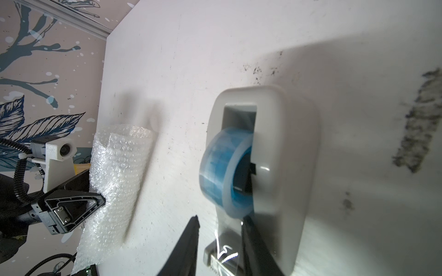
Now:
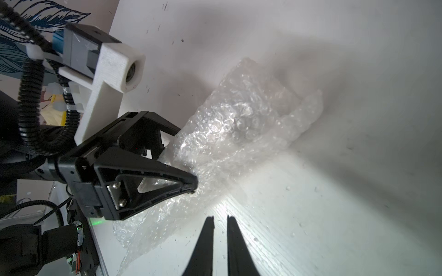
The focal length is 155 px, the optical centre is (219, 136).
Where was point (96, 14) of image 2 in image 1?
[89, 111]
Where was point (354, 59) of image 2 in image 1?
[164, 102]
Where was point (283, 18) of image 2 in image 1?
[146, 89]
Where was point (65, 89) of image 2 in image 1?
[40, 168]
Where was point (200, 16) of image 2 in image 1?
[125, 97]
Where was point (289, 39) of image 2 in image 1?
[149, 99]
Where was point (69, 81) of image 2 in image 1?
[38, 163]
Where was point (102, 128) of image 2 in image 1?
[62, 180]
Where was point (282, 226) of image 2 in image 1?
[158, 206]
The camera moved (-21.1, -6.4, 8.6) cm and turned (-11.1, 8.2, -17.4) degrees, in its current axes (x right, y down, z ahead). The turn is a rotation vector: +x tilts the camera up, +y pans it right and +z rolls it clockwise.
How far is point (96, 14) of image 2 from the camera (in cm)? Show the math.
Same point in image 1: (89, 111)
Lens distortion: small, but non-square pixels can throw off triangulation
Depth ≈ 44.5 cm
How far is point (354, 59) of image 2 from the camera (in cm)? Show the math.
Same point in image 1: (164, 102)
Lens distortion: small, but non-square pixels can throw off triangulation
Depth ≈ 13.3 cm
